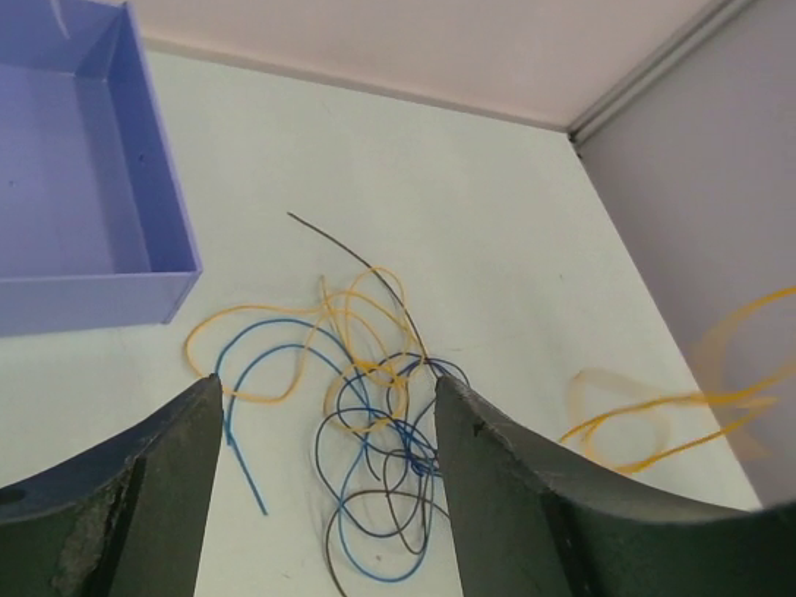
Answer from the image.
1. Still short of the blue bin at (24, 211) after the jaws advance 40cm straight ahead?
Nope
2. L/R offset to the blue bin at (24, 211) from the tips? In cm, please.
Left by 20.1cm
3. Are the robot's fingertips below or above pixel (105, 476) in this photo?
Above
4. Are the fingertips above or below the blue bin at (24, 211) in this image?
Below
